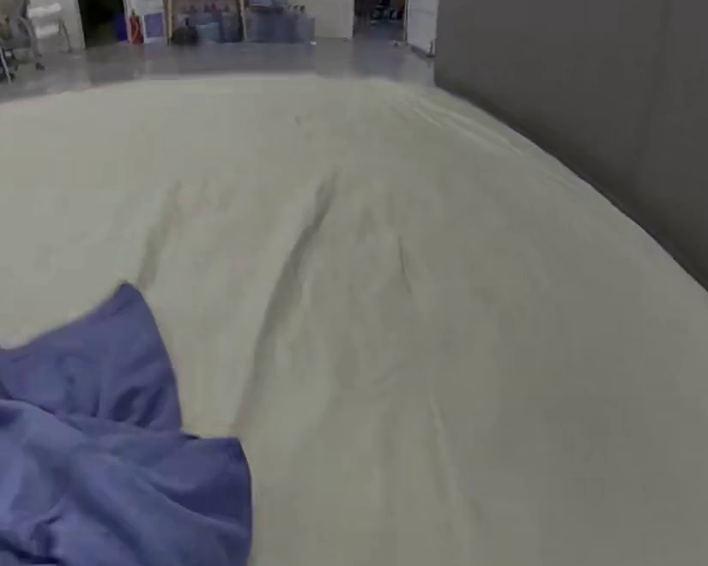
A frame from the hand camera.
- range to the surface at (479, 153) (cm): 79
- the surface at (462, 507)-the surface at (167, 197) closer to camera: surface at (462, 507)
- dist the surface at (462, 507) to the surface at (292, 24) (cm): 654
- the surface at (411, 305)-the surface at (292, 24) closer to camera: surface at (411, 305)
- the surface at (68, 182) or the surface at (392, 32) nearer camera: surface at (68, 182)
